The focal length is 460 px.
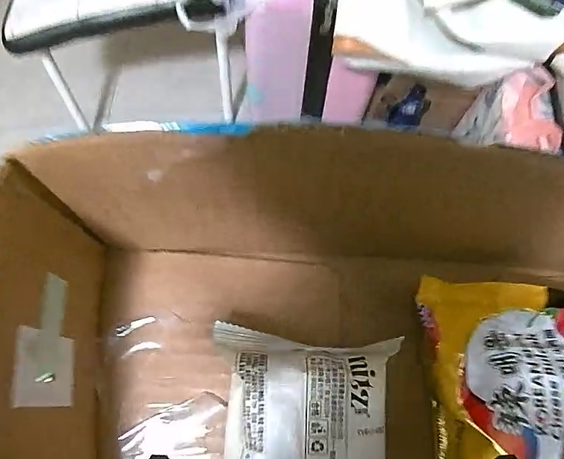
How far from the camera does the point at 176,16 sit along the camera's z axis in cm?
64.6

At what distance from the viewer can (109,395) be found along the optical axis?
190mm

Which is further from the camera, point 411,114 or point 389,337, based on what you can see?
point 411,114

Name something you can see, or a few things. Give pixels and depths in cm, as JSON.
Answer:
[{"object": "white snack packet", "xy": [304, 431], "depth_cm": 17.0}, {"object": "open cardboard box", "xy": [45, 244], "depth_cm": 15.3}]

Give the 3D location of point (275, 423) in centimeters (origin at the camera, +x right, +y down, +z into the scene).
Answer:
(-0.4, 7.8, 17.4)

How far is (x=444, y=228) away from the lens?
17.7cm

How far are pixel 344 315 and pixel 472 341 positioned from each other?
0.193ft

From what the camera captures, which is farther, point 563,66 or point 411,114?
point 411,114

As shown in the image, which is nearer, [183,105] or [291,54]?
[291,54]

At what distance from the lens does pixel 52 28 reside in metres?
0.650

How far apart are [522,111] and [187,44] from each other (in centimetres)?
83.3

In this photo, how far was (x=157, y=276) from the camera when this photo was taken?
20.7 centimetres

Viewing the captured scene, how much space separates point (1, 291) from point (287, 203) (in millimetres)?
102

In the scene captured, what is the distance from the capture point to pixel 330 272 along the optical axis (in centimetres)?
20.9

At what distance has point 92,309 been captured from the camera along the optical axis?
19.2 centimetres

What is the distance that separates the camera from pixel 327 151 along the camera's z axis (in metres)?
0.132

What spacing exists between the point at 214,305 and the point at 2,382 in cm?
10.2

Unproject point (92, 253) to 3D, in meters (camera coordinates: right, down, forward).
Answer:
(-0.084, 0.007, 0.192)
